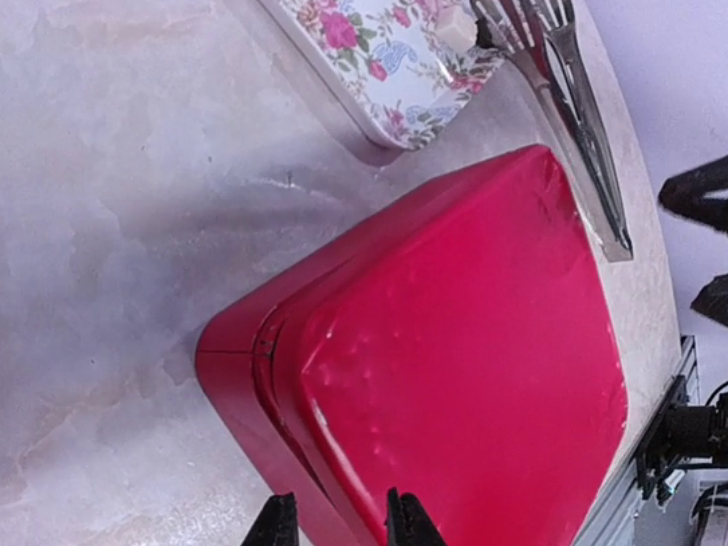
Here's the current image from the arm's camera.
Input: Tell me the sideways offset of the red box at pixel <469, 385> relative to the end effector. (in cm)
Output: Right: 4.4 centimetres.
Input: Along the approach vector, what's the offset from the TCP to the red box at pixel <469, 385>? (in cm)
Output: Around 6.0 centimetres.
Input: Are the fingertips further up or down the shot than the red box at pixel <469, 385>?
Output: Down.
